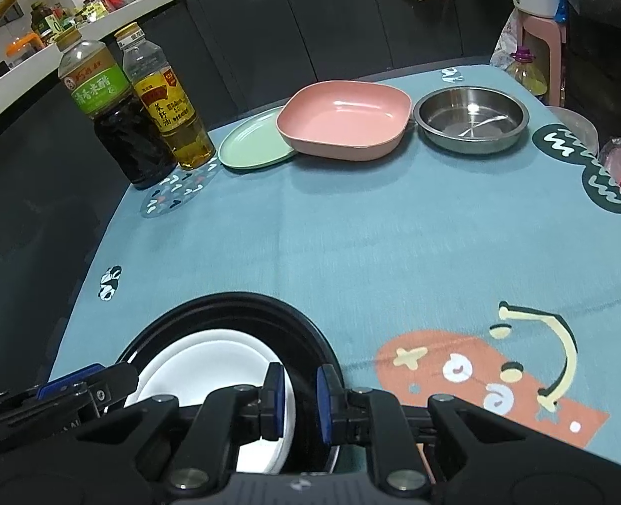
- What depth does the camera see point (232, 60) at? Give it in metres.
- 1.336 metres from the camera.
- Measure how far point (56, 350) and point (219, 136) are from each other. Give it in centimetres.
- About 37.6 centimetres, straight-line.
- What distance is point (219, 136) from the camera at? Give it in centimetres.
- Roughly 49.4 centimetres.
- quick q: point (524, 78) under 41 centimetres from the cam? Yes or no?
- no
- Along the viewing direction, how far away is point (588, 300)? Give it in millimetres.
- Roughly 190 millimetres from the viewpoint.
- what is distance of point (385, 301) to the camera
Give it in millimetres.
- I'd say 240 millimetres.
